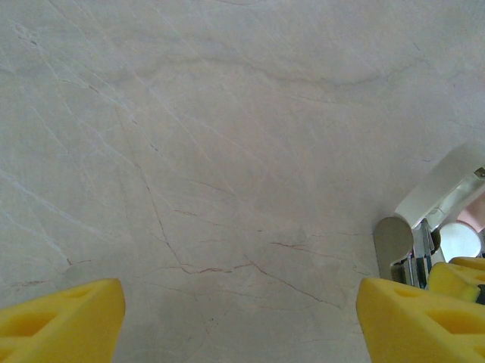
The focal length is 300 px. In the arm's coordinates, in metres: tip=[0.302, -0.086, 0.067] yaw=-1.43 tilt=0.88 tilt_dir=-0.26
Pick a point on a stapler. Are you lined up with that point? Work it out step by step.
Stapler: pixel (436, 198)
Where the gripper would land if lowered straight down: (192, 292)
Gap right in the picture ~ 0.120 m
Gap up in the picture ~ 0.047 m
Picture right, in the arm's axes = (cos(yaw), sin(yaw)) = (cos(-1.43), sin(-1.43)) = (0.140, -0.990)
Picture up, in the arm's axes = (-sin(yaw), cos(yaw)) = (0.990, 0.140)
Move = gap right * picture right + gap up * picture up = 0.120 * (0.140, -0.990) + 0.047 * (0.990, 0.140) = (0.063, -0.112) m
Target = tip + move = (0.302, -0.086) + (0.063, -0.112) = (0.365, -0.198) m
Distance to move = sqrt(0.063**2 + (-0.112)**2) = 0.129 m
Lined up (within 0.02 m)? 0.129 >= 0.02, so no
